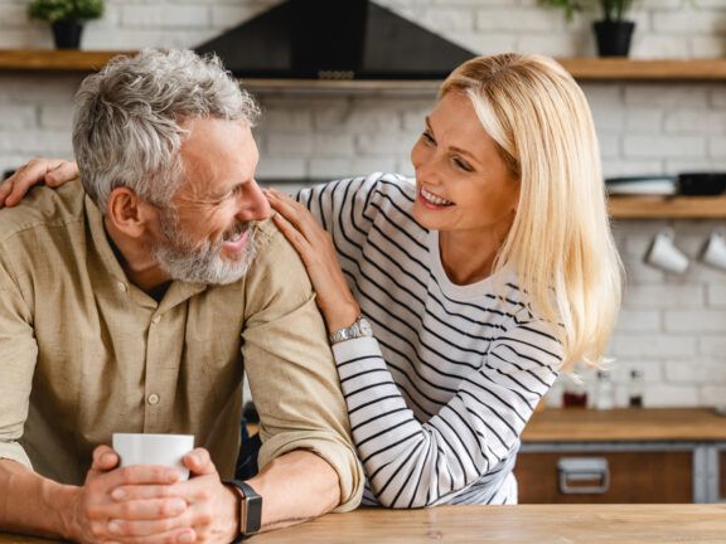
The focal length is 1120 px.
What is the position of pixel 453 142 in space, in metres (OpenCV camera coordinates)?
(0.16, -0.22, 1.94)

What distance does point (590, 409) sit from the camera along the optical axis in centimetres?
386

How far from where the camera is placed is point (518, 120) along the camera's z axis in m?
1.90

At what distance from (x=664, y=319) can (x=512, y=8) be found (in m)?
1.26

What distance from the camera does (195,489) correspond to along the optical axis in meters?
1.38

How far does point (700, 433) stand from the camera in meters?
3.37

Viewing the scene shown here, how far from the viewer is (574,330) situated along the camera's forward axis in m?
1.86

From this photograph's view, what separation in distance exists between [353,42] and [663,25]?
1232 millimetres

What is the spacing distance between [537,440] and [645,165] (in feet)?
4.13

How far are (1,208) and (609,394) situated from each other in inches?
101

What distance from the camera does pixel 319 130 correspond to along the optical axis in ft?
13.1

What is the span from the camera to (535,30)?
157 inches

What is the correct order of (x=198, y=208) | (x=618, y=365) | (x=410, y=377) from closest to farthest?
1. (x=198, y=208)
2. (x=410, y=377)
3. (x=618, y=365)

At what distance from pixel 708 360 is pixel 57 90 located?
8.35ft

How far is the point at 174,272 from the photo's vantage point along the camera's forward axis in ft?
5.79

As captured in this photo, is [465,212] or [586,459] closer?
[465,212]

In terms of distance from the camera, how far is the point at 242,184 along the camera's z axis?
1749mm

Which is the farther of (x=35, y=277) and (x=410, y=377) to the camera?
(x=410, y=377)

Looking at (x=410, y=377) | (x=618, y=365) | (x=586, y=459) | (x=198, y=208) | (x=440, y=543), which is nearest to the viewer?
(x=440, y=543)

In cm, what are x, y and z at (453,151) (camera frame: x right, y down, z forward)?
(16, -21, 194)

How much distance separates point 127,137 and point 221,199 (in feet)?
0.57

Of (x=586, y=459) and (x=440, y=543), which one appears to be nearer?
(x=440, y=543)

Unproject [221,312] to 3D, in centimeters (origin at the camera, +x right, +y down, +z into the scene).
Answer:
(-23, 7, 183)
